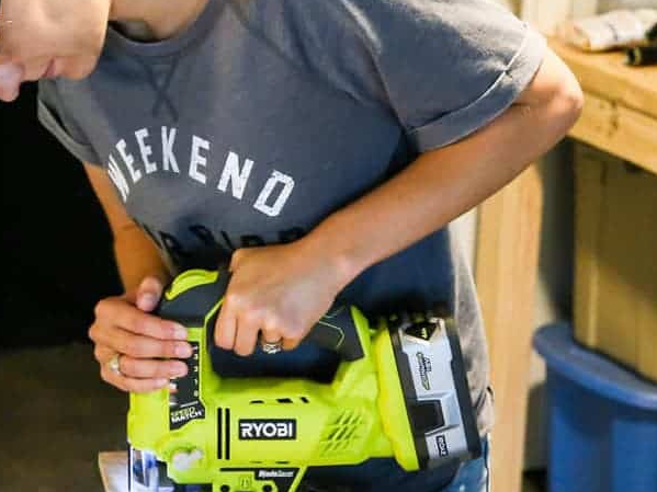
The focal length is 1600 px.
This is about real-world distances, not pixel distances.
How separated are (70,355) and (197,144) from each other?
257cm

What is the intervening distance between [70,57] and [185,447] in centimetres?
34

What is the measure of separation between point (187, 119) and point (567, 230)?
179 cm

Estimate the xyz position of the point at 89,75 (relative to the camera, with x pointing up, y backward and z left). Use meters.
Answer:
(0.14, -1.32, 0.20)

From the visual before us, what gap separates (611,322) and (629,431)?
20cm

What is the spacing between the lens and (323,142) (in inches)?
52.5

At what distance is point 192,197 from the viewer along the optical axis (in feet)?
4.48

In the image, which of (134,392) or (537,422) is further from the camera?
(537,422)

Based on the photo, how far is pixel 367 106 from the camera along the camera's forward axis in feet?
4.36

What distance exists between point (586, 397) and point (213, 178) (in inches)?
65.0

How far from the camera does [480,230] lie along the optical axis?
2.91m

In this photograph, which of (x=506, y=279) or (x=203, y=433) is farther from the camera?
(x=506, y=279)

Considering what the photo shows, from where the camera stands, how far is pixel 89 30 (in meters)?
1.23

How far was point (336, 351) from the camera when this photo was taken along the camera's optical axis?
1350 millimetres

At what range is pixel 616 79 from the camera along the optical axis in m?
2.56

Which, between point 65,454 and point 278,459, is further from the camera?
point 65,454

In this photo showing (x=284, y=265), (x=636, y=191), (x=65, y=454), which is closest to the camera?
(x=284, y=265)

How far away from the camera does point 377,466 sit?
1427mm

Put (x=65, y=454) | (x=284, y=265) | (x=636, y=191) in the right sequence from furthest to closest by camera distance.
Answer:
(x=65, y=454), (x=636, y=191), (x=284, y=265)

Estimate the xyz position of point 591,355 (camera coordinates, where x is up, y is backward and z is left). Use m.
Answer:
(-0.19, -2.84, -0.46)

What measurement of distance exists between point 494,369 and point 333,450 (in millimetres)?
1607

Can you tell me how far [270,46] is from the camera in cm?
128

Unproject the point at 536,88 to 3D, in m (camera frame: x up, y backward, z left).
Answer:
(0.13, -1.31, -0.17)
